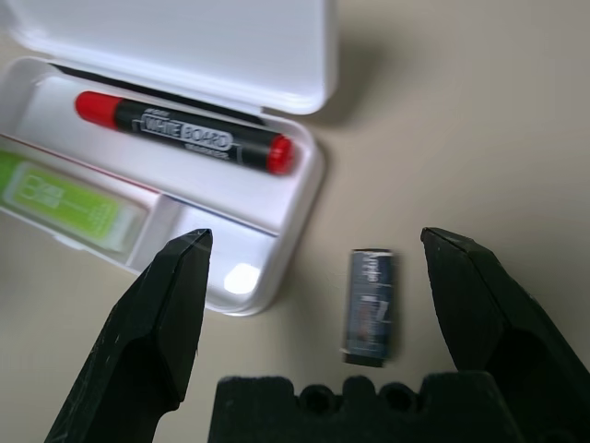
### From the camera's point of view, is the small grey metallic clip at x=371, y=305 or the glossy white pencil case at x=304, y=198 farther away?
the glossy white pencil case

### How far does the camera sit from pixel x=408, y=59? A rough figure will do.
17cm

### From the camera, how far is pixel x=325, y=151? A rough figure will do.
17cm

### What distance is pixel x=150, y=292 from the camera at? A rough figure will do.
8cm

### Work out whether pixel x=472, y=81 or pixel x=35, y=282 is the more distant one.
pixel x=35, y=282

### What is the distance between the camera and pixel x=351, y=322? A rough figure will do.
13cm

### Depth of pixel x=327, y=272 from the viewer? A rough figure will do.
15cm

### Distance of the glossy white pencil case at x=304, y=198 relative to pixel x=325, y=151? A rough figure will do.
3cm

